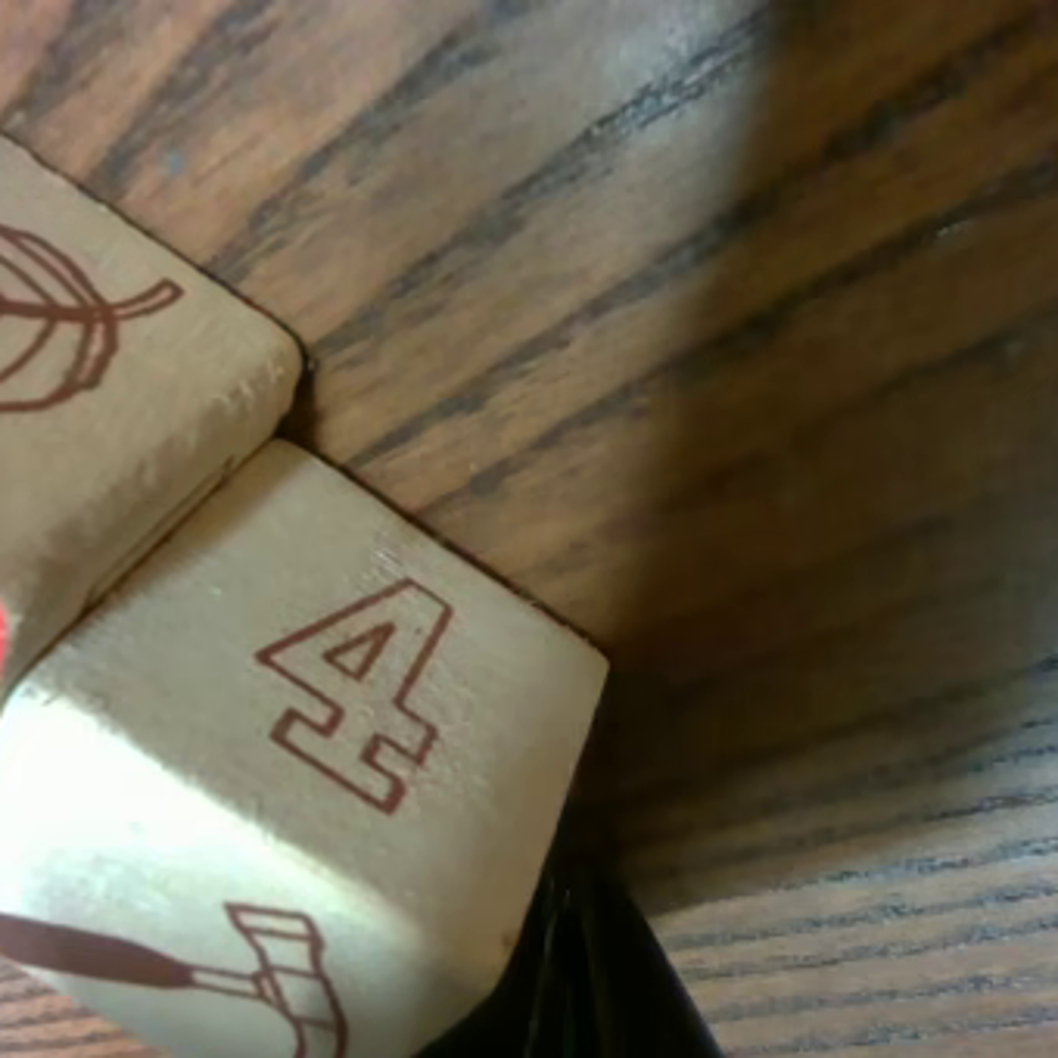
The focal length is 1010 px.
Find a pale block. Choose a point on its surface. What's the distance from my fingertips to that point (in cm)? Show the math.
Where the fingertips would meet: at (558, 927), depth ≈ 9.5 cm
Pale block: at (290, 735), depth ≈ 5.9 cm
Forward = object depth − fingertip depth = 5.9 − 9.5 = -3.6 cm
Right of the fingertips ≈ -1.6 cm
Down from the fingertips ≈ -2.4 cm
Distance = √(forward² + right² + down²) = √((-3.6)² + (-1.6)² + (-2.4)²) = 4.6 cm
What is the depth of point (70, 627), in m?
0.06
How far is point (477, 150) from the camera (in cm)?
6.1
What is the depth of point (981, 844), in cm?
8.1
